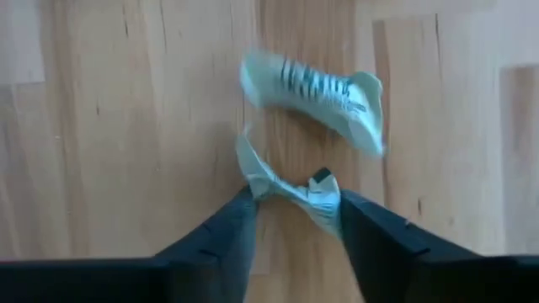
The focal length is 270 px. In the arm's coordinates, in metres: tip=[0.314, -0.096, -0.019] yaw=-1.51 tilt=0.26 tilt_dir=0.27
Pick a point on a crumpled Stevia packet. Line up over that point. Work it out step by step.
Crumpled Stevia packet: at (290, 187)
Where the gripper would land: (301, 198)
Error right in the picture ≈ -0.005 m
Error up in the picture ≈ 0.008 m
Picture right, in the arm's axes = (cos(yaw), sin(yaw)) = (cos(-1.51), sin(-1.51)) = (0.061, -0.998)
Picture up, in the arm's axes = (-sin(yaw), cos(yaw)) = (0.998, 0.061)
Move = error right × picture right + error up × picture up = -0.005 × (0.061, -0.998) + 0.008 × (0.998, 0.061) = (0.008, 0.005) m
Goal = tip + move = (0.314, -0.096) + (0.008, 0.005) = (0.322, -0.091) m
Length of the move = √(0.008² + 0.005²) = 0.009 m
Lined up to begin with (within 0.02 m)? 0.009 < 0.02, so yes
